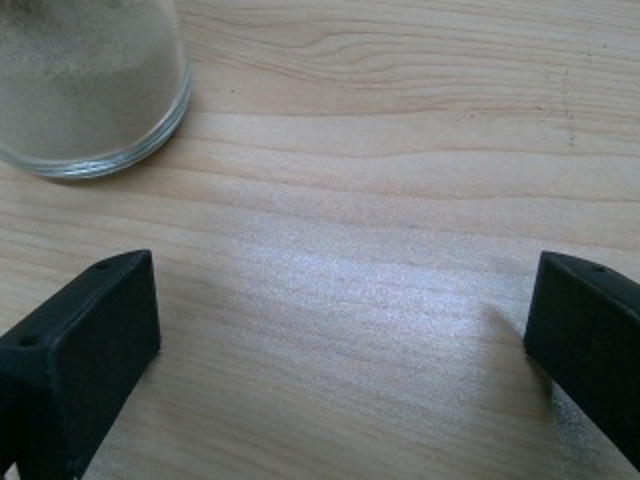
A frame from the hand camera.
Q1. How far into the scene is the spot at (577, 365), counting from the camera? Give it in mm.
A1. around 87 mm

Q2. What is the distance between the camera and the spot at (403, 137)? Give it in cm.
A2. around 16.4 cm

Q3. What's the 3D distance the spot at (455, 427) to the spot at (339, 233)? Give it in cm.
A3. around 6.7 cm

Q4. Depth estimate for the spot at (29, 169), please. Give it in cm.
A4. around 14.0 cm

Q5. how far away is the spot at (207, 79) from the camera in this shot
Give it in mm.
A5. around 174 mm

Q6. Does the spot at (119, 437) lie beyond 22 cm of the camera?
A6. no

